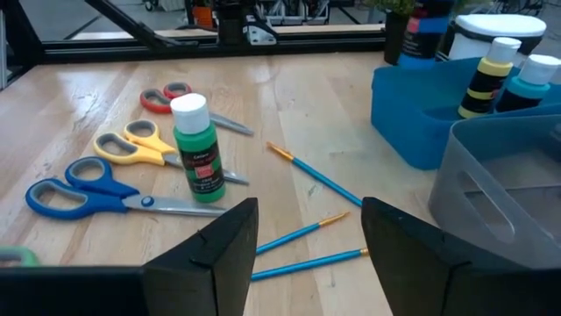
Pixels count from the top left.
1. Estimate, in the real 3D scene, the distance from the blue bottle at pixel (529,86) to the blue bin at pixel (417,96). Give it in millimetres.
About 117 mm
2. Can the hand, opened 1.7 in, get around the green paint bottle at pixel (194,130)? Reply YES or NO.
YES
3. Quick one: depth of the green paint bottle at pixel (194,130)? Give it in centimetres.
About 21.8 cm
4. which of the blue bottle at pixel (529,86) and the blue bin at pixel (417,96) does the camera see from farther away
The blue bin
